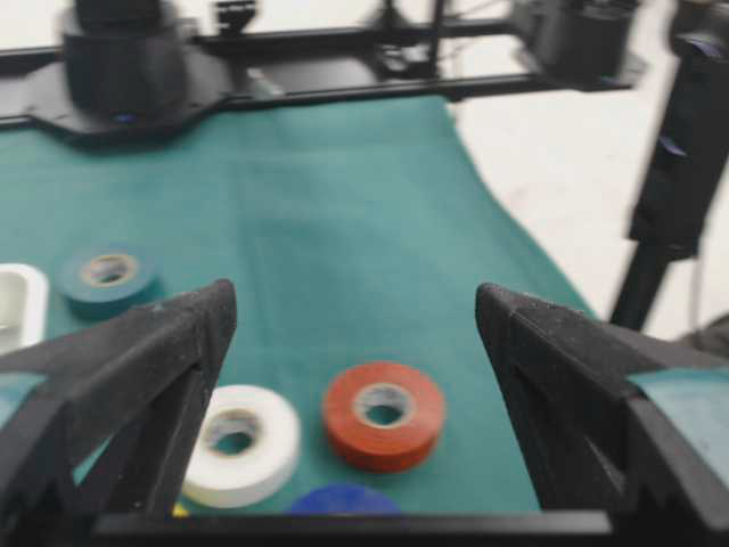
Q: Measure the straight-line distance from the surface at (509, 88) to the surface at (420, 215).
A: It comes to 0.314 metres.
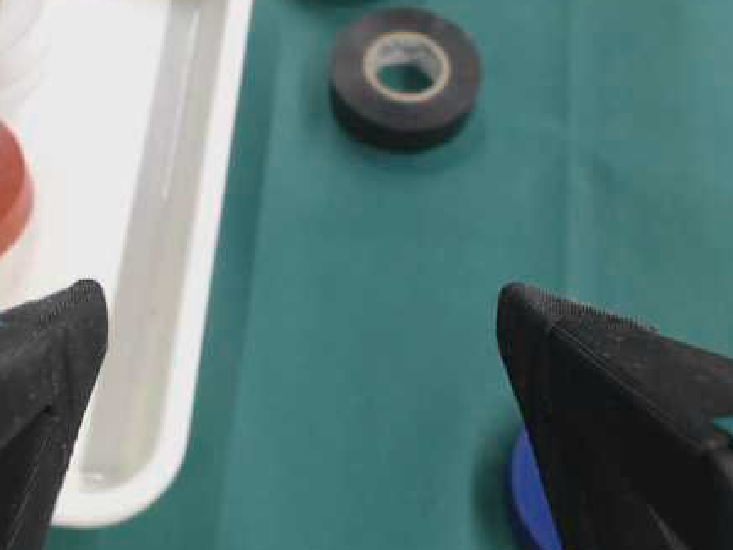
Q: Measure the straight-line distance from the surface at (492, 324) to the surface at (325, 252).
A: It comes to 0.075 metres.
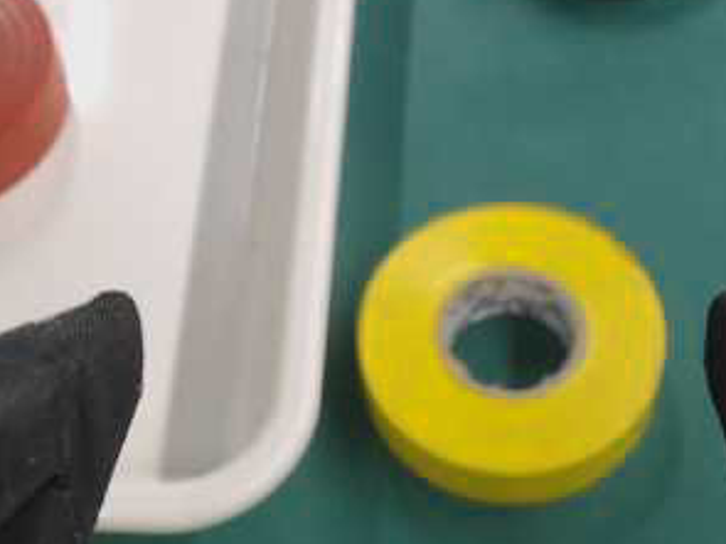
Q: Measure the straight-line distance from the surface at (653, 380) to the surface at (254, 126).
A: It comes to 0.135 metres.
